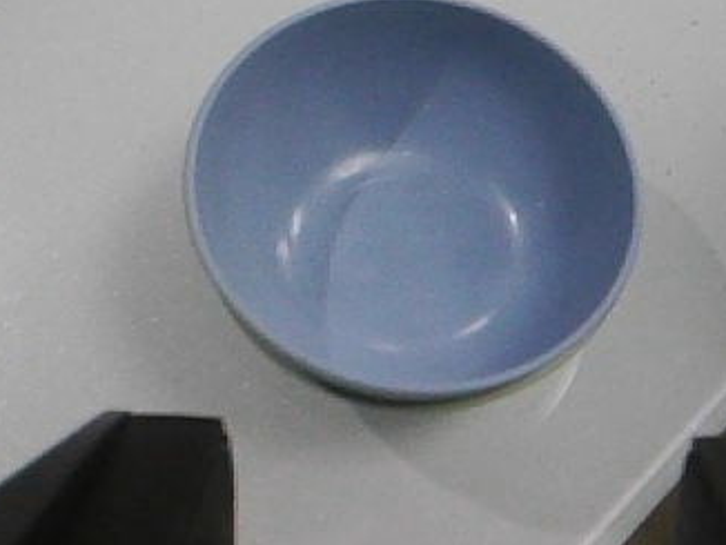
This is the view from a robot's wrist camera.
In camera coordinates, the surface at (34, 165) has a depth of 40.6 centimetres.
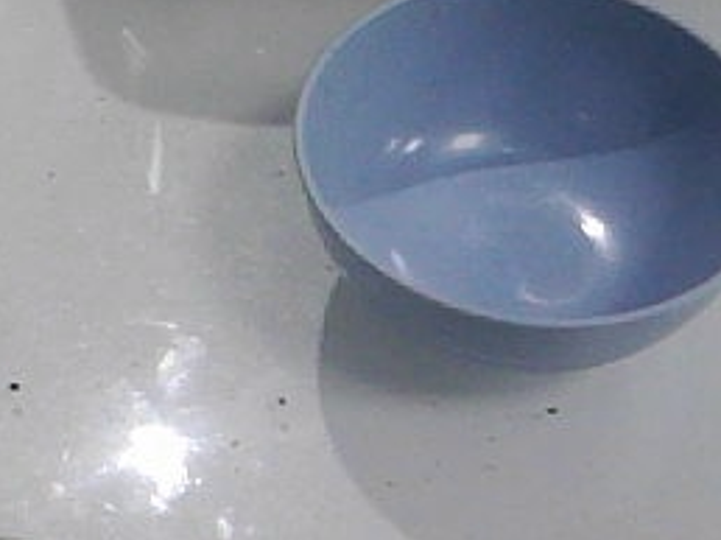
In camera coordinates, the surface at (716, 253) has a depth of 38.8 centimetres.
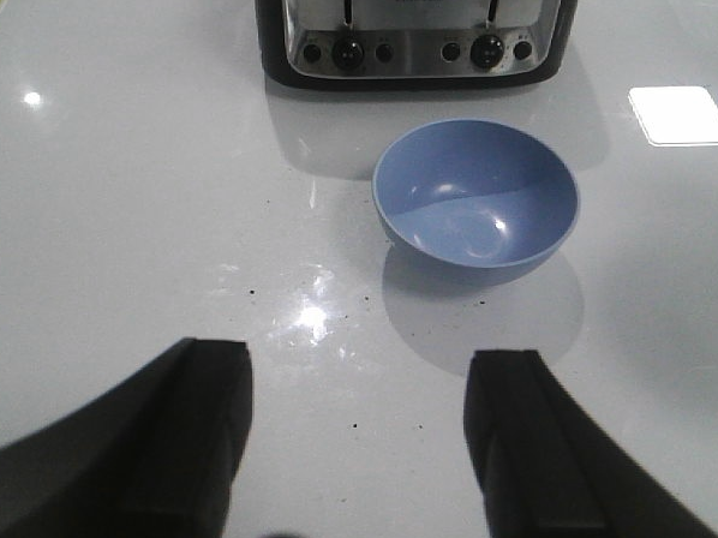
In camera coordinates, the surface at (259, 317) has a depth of 39.2 centimetres.
